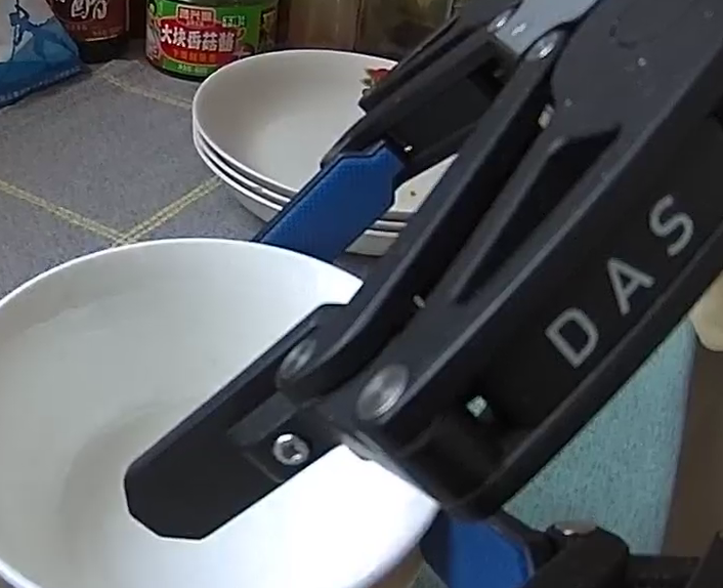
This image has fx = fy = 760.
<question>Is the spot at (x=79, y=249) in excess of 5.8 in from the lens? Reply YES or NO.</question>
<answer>YES</answer>
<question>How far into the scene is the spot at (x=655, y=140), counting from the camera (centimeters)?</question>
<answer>7 cm</answer>
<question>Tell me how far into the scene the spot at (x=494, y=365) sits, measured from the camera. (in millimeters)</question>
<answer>78 mm</answer>
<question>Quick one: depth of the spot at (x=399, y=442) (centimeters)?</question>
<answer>8 cm</answer>
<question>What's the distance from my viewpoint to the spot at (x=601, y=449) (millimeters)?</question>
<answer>308 mm</answer>
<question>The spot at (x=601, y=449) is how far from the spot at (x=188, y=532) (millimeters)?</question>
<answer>235 mm</answer>
